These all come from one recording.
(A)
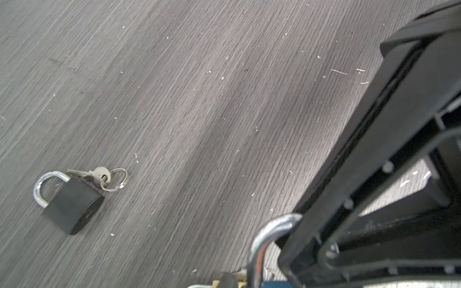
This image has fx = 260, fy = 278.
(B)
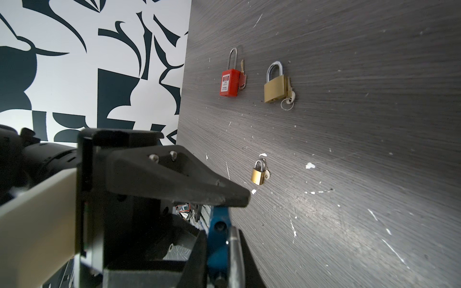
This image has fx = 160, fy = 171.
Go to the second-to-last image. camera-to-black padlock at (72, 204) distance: 23 centimeters
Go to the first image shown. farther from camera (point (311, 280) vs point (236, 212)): Point (236, 212)
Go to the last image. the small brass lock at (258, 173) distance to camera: 25 centimeters
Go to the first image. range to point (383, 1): 26 centimeters
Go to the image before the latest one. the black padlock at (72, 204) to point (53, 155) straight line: 5 centimeters
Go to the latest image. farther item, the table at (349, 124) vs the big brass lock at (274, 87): The big brass lock
